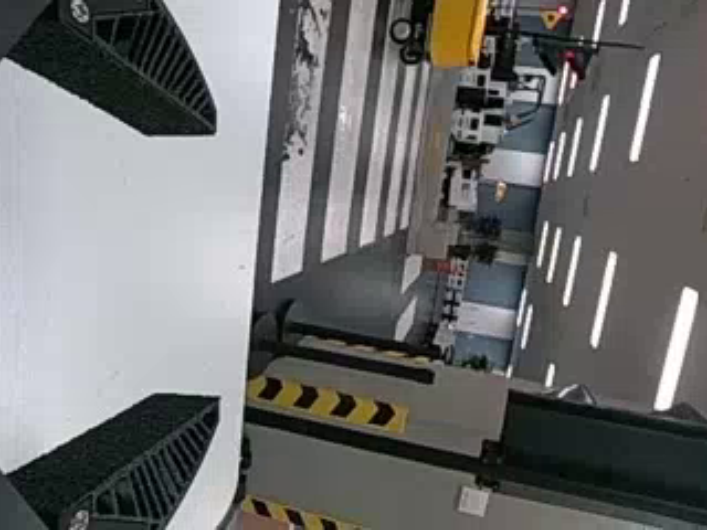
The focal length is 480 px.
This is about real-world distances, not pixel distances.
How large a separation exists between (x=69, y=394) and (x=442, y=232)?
647.5 centimetres

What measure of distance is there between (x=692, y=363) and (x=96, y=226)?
13.361ft

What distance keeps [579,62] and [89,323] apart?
6473 mm

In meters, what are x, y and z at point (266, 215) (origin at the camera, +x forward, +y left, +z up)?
(2.288, 0.401, 0.233)

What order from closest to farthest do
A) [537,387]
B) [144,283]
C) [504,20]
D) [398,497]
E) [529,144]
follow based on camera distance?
[144,283] < [398,497] < [537,387] < [504,20] < [529,144]

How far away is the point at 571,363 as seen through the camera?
22.824 feet

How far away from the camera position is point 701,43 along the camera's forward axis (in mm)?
4102

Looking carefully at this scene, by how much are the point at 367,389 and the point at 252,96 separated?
211.7 centimetres

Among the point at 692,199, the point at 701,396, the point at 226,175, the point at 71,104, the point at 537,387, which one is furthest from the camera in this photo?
the point at 692,199

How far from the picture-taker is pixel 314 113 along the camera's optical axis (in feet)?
8.682

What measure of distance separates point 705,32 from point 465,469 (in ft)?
15.618

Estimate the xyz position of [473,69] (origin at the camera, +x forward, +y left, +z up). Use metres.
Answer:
(8.316, -2.143, 3.475)

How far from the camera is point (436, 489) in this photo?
87.11 inches

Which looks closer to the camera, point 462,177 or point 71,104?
point 71,104

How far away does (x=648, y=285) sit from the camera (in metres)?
4.429

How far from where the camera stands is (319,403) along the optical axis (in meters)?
2.320

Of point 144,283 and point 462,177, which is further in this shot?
point 462,177

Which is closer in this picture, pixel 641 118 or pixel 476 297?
pixel 641 118

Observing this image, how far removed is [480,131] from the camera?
28.641 feet

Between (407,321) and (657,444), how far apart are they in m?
6.683

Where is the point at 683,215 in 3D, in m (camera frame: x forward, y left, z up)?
(3.886, -2.857, 0.432)

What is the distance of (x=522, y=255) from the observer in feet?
38.611

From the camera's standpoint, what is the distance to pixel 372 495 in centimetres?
229.6
